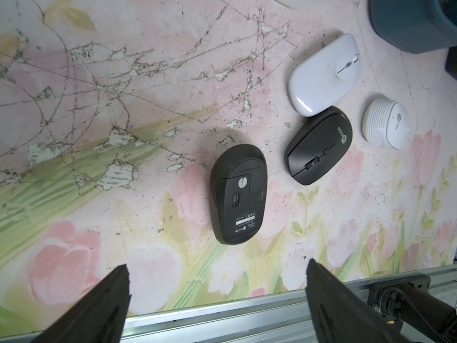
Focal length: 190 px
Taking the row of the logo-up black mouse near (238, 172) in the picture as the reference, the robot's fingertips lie below it.
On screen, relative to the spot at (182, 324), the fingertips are higher.
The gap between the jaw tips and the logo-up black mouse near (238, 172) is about 8.8 cm.
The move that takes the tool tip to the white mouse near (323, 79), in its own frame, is 11.2 cm right, 7.4 cm up and 16.1 cm forward.
